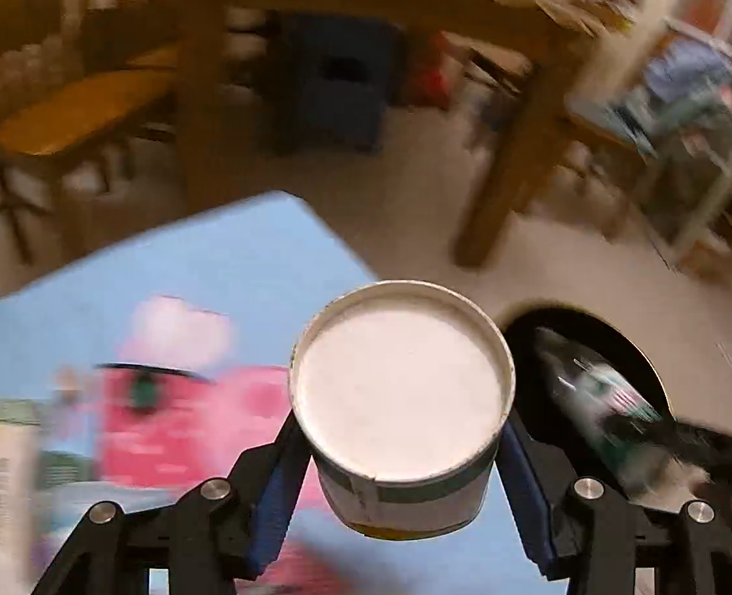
Which is at a greater distance from the camera, the spot at (366, 164) or the spot at (95, 215)?
Answer: spot at (366, 164)
Determine the distance from the spot at (465, 72) to the spot at (608, 67). I need it in centimetres. Number only.
Answer: 77.4
Compute the depth of the spot at (450, 319) in camera coordinates. I need it in centimetres. Number only.
Answer: 10.4
What distance is the spot at (358, 378) from the camera at? I need it in centimetres. Number only.
Answer: 9.5
